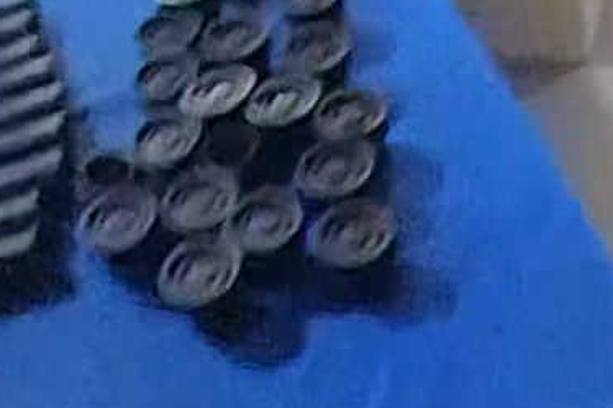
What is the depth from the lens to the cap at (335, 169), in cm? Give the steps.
Opposite edges: (294, 169), (375, 169)
True size parallel to the image plane ≈ 3.7 cm
Size in the image = 375 - 294 = 81 px
Focal length ≈ 1100 px
Depth = focal length * true size / size in the image = 1100 * 3.7 / 81 = 50.2 cm
